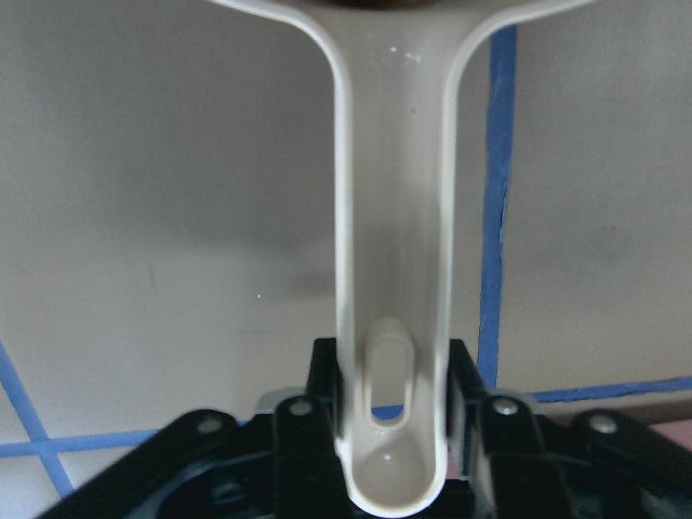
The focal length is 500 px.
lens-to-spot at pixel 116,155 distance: 194 mm
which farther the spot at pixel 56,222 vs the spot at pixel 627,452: The spot at pixel 56,222
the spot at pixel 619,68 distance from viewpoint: 191 mm
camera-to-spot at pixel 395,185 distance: 161 mm
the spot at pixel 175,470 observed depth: 89 mm
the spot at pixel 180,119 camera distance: 190 mm
